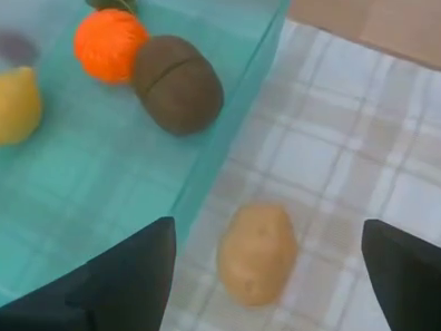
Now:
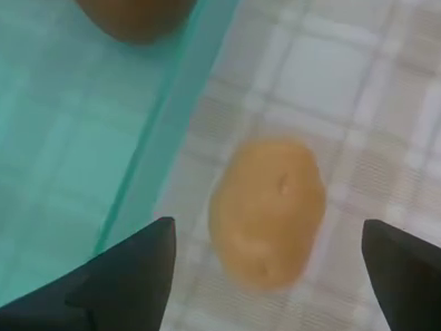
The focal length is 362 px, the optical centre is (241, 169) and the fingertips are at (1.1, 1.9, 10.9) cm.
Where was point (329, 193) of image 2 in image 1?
[304, 244]
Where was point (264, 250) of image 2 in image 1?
[251, 275]
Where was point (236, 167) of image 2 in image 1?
[236, 219]
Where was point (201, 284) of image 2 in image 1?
[209, 303]
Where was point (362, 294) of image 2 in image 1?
[325, 320]
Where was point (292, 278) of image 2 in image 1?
[271, 299]
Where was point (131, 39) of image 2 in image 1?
[177, 132]
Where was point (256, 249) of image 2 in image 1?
[246, 274]
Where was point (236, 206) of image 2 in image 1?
[234, 244]
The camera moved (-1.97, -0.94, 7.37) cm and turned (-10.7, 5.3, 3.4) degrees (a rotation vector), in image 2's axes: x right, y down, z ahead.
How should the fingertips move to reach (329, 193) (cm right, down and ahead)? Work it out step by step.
Match in image 1: (304, 244)
Lens distortion: small
With the camera's turn undone = (304, 244) rotated by (10.7, -5.3, -3.4) degrees = (271, 172)
Parallax in x = 271 - 329 = -58 px
Pixels from centre = 271 - 241 = 30 px
Depth = (focal length * move right - pixels from centre * move ahead) / parallax = (362 * (-1.97) - 30 * 7.37) / (-58) = (-713.14 - 221.1) / (-58) = -934.24 / (-58) = 16.1 cm
Right of the camera = (x - centre x) * depth / focal length = (329 - 241) * 16.1 / 362 = 3.9 cm
Down from the camera = (y - centre y) * depth / focal length = (193 - 169) * 16.1 / 362 = 1.1 cm
From the fingertips = (right, down, depth) - fingertips = (3.9, 1.1, 16.1) - (1.1, 1.9, 10.9) = (2.8, -0.8, 5.2) cm
Between the fingers? no
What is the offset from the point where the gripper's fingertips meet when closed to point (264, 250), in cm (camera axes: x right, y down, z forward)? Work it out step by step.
Match in image 1: (251, 275)
Lens distortion: small
With the camera's turn undone = (251, 275) rotated by (10.7, -5.3, -3.4) degrees = (222, 205)
Parallax in y = 205 - 250 = -45 px
Pixels from centre = 205 - 169 = 36 px
Depth = (focal length * move down - pixels from centre * move ahead) / parallax = (362 * (-0.94) - 36 * 7.37) / (-45) = (-340.28 - 265.32) / (-45) = -605.6 / (-45) = 13.5 cm
Right of the camera = (x - centre x) * depth / focal length = (264 - 241) * 13.5 / 362 = 0.9 cm
Down from the camera = (y - centre y) * depth / focal length = (250 - 169) * 13.5 / 362 = 3.0 cm
From the fingertips = (right, down, depth) - fingertips = (0.9, 3.0, 13.5) - (1.1, 1.9, 10.9) = (-0.2, 1.1, 2.6) cm
Between the fingers? no
